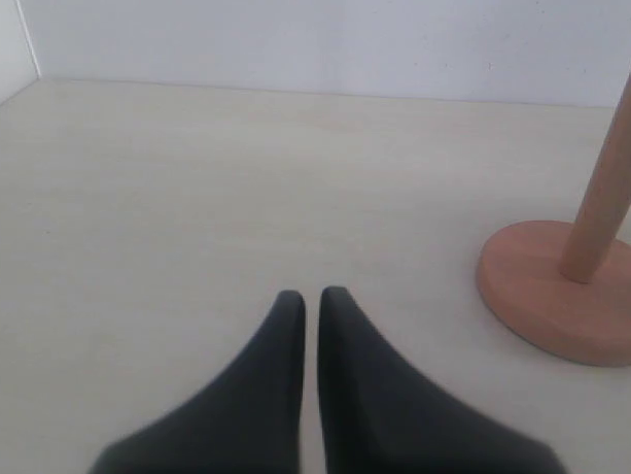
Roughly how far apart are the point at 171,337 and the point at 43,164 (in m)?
0.301

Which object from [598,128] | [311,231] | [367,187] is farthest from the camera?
[598,128]

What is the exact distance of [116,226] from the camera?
1.461 ft

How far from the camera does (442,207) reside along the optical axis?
47.1 centimetres

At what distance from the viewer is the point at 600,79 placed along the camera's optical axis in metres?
0.629

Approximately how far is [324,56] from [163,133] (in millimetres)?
232

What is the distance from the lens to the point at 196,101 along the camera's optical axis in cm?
67.0

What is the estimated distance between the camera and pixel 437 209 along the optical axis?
468mm

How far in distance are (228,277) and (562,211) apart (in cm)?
30.8

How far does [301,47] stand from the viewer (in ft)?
2.139

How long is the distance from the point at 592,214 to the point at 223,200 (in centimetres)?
30.4

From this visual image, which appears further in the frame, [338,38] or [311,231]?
[338,38]

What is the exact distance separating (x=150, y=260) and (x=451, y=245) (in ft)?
0.811

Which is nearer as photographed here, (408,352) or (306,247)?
(408,352)

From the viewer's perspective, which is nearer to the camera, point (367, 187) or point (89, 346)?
point (89, 346)

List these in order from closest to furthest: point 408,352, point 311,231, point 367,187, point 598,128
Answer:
point 408,352
point 311,231
point 367,187
point 598,128

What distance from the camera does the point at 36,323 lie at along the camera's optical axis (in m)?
0.357

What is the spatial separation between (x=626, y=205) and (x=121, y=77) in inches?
25.52

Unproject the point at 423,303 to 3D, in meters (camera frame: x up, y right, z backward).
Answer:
(-0.048, 0.079, -0.373)

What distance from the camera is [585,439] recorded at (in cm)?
29.1

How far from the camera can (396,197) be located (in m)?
0.485

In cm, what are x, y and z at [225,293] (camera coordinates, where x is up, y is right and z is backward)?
(-4.2, -6.7, -38.0)

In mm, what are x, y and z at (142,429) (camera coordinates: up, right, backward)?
(-108, -98, -295)
